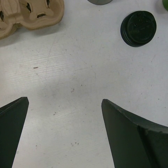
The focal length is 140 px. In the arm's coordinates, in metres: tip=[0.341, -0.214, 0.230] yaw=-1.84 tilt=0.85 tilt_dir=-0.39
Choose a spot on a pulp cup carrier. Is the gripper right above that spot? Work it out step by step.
Pulp cup carrier: at (10, 15)
Where the gripper would land: (57, 88)
Error right in the picture ≈ -0.097 m
Error up in the picture ≈ 0.153 m
Picture right, in the arm's axes = (cos(yaw), sin(yaw)) = (cos(-1.84), sin(-1.84)) = (-0.266, -0.964)
Picture up, in the arm's axes = (-sin(yaw), cos(yaw)) = (0.964, -0.266)
Move = error right × picture right + error up × picture up = -0.097 × (-0.266, -0.964) + 0.153 × (0.964, -0.266) = (0.173, 0.053) m
Goal = tip + move = (0.341, -0.214) + (0.173, 0.053) = (0.514, -0.161) m
Distance to move = √(0.173² + 0.053²) = 0.181 m
Lined up (within 0.02 m)? 0.181 ≥ 0.02, so no
